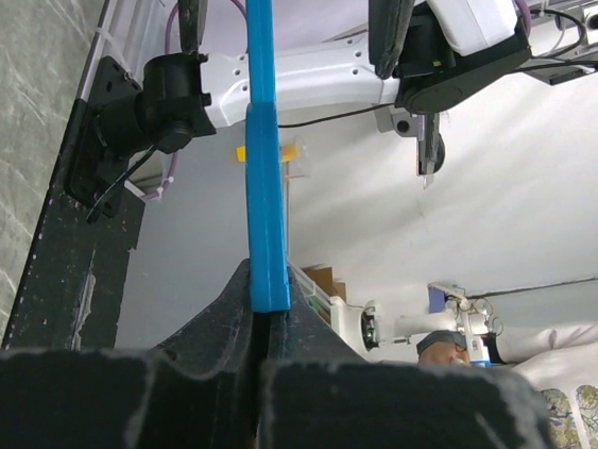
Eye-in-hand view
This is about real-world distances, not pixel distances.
how far the spot at pixel 132,151 from the spot at pixel 121,136

It's about 1.0 inches.

What is the Euclidean distance between the spot at pixel 409,286 and the spot at pixel 151,27?

Straight line: 74.2 inches.

How far is the spot at pixel 75,333 located from the spot at pixel 405,101?

My estimate is 15.5 inches.

What depth would a depth sensor at the camera report for the spot at pixel 132,151?

20.4 inches from the camera.

